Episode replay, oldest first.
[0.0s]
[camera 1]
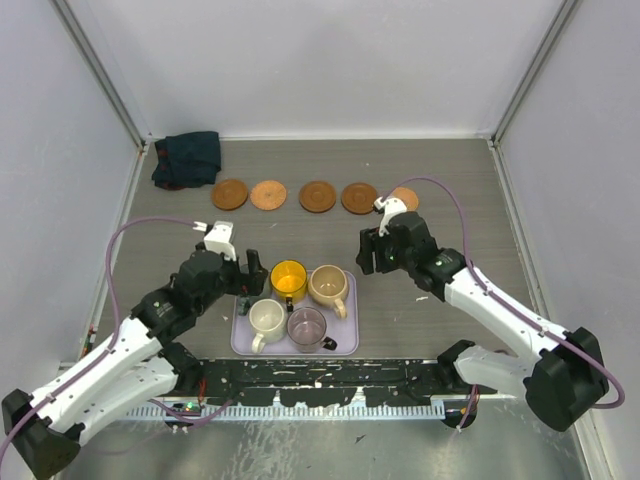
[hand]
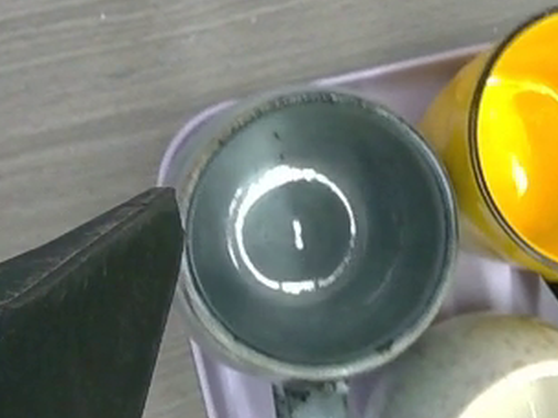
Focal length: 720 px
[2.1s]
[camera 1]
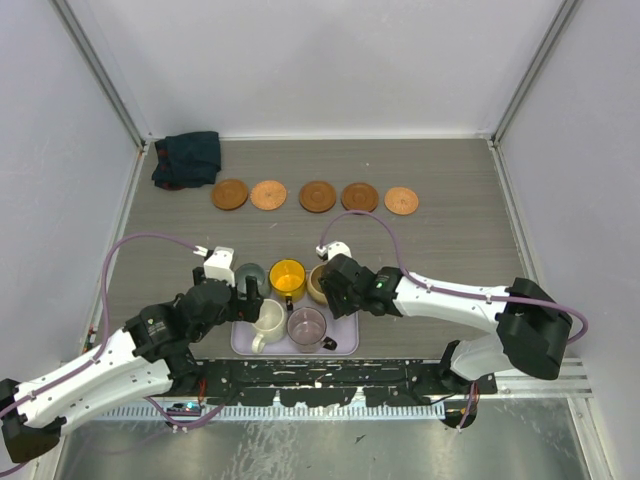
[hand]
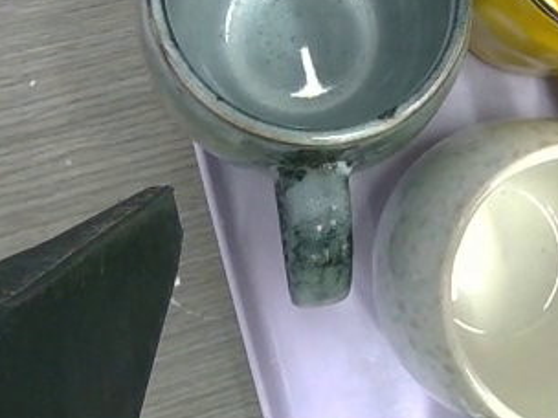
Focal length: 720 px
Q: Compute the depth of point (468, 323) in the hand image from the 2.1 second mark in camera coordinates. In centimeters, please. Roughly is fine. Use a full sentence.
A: The camera sees point (468, 323) in the hand image from the 2.1 second mark at a depth of 25 cm.
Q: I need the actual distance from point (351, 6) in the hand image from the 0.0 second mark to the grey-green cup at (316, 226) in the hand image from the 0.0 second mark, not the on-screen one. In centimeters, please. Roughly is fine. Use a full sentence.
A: Point (351, 6) in the hand image from the 0.0 second mark and the grey-green cup at (316, 226) in the hand image from the 0.0 second mark sit about 9 cm from each other.
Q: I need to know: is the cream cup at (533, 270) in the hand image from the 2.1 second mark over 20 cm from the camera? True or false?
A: True
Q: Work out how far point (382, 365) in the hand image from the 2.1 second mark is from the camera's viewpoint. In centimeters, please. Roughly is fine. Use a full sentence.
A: Seen from the camera, point (382, 365) in the hand image from the 2.1 second mark lies at a depth of 27 cm.
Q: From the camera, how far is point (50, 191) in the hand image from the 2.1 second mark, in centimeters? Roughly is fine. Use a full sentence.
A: The camera is separated from point (50, 191) in the hand image from the 2.1 second mark by 26 cm.
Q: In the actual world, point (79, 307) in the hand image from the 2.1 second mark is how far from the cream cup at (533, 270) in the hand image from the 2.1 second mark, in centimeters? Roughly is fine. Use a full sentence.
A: A string stretched from point (79, 307) in the hand image from the 2.1 second mark to the cream cup at (533, 270) in the hand image from the 2.1 second mark would measure 18 cm.
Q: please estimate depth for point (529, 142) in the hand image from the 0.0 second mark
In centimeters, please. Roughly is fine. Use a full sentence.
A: The distance between the camera and point (529, 142) in the hand image from the 0.0 second mark comes out to 29 cm.
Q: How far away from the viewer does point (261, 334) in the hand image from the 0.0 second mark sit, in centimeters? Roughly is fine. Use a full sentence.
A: Seen from the camera, point (261, 334) in the hand image from the 0.0 second mark lies at a depth of 25 cm.
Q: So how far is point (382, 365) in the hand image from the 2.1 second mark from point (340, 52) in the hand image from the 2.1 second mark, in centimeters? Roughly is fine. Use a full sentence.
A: In the real scene, point (382, 365) in the hand image from the 2.1 second mark and point (340, 52) in the hand image from the 2.1 second mark are separated by 11 cm, point to point.
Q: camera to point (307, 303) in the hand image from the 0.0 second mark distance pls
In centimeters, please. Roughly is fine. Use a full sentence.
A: In camera coordinates, point (307, 303) in the hand image from the 0.0 second mark has a depth of 27 cm.
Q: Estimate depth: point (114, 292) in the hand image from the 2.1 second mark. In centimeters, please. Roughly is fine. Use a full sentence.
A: In camera coordinates, point (114, 292) in the hand image from the 2.1 second mark has a depth of 12 cm.
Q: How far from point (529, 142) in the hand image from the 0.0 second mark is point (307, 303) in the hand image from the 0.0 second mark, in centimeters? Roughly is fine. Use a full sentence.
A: distance from point (307, 303) in the hand image from the 0.0 second mark to point (529, 142) in the hand image from the 0.0 second mark is roughly 11 cm
